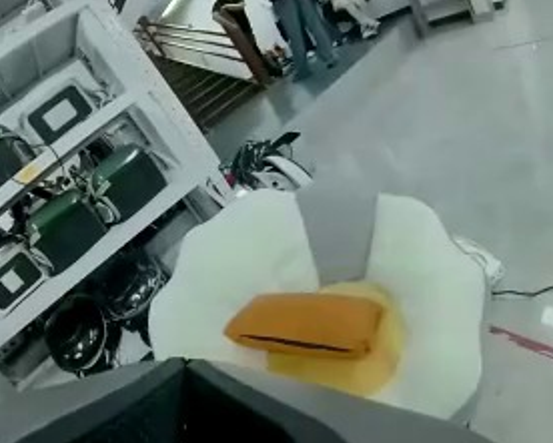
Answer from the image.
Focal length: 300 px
Seen from the camera, the surface at x=121, y=347 lies at a depth of 117 cm.
Comparing the surface at x=441, y=227 with the surface at x=259, y=67, the nearer to the camera is the surface at x=441, y=227.
Comparing the surface at x=241, y=163 with the surface at x=307, y=121, the object at greater depth is the surface at x=307, y=121.
In the real scene, the surface at x=441, y=227 and the surface at x=55, y=311 are separated by 161 cm, point to point.
The surface at x=35, y=63 and the surface at x=55, y=311 differ in depth, and the closer of them is the surface at x=35, y=63.
Measured point to point, the surface at x=259, y=67 and the surface at x=121, y=347 are 407 cm apart.
The distance of the surface at x=35, y=63 from the surface at x=241, y=163 is about 126 cm.
